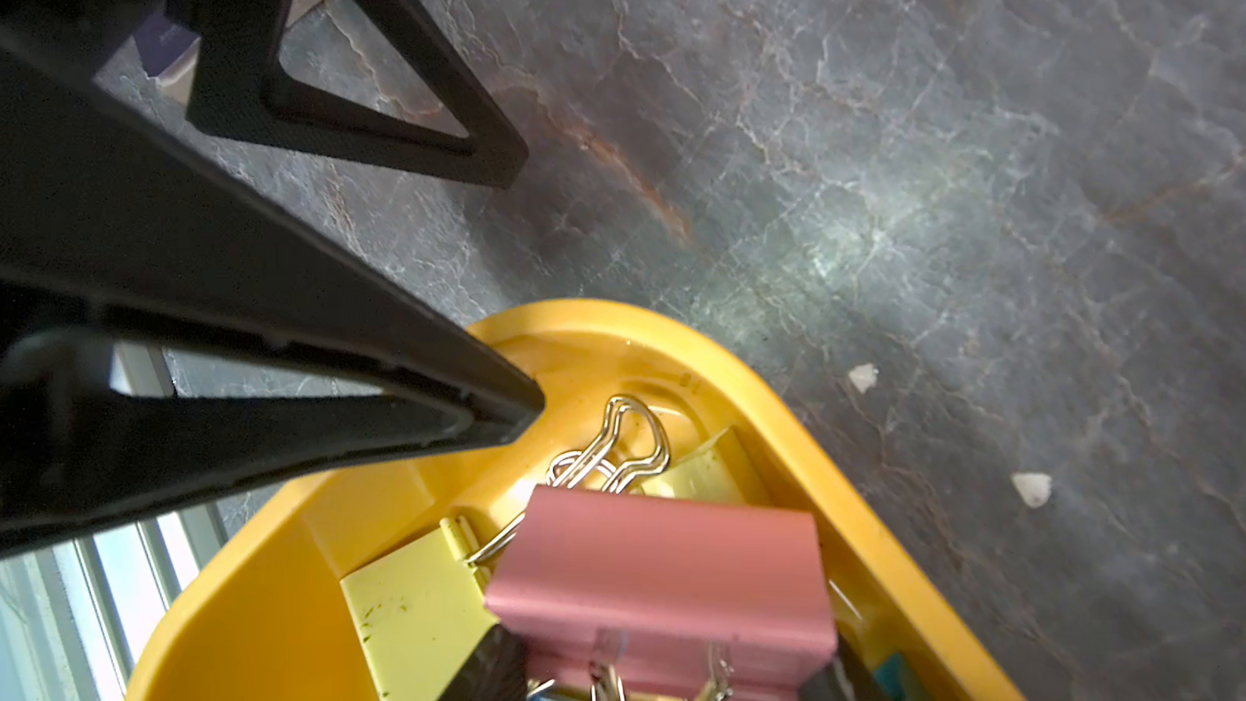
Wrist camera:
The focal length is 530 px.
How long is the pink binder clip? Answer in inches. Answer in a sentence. I make the pink binder clip about 2.0 inches.
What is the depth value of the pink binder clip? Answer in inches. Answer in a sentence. The pink binder clip sits about 3.2 inches away.
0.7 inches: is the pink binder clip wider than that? Yep.
